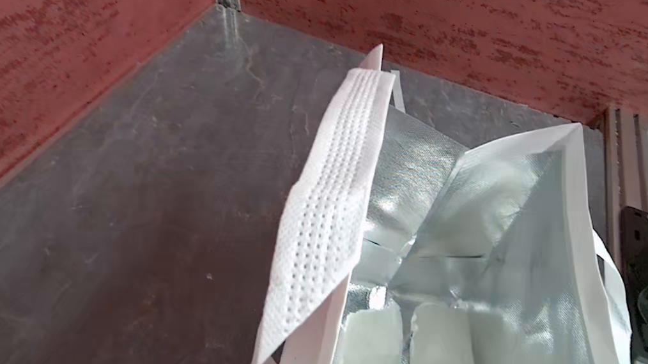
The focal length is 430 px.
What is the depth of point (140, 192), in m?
0.525
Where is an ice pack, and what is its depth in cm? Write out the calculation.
Pixel: (441, 352)
Endpoints: (409, 359), (473, 359)
Apparent span = 473 - 409 = 64 px
Actual span: about 6.0 cm
Distance = focal length * actual span / apparent span = 430 * 6.0 / 64 = 40.3 cm
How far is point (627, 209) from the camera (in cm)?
57.4
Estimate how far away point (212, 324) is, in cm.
43.4
